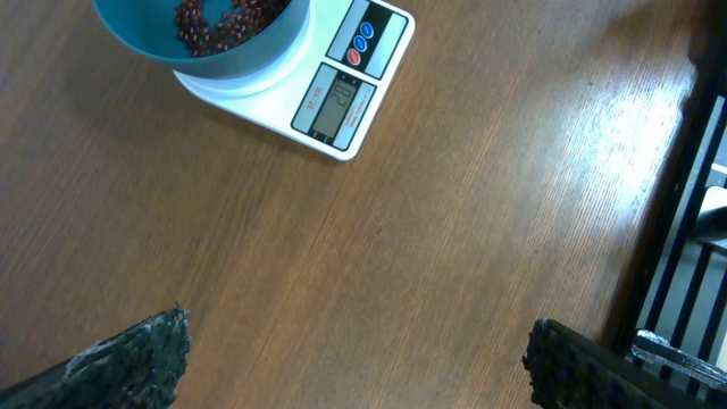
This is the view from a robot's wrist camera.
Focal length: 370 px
Estimate the camera's range to pixel (181,282).
Roughly 33.3 centimetres.
Q: distance between pixel (273,109) and pixel (236,116)?
Roughly 4.9 centimetres.
Pixel (138,131): more than 90 centimetres from the lens or not? Reply YES or NO.
NO.
Estimate the real-world distance between pixel (27,99) and pixel (165,149).
Roughly 16.5 centimetres.
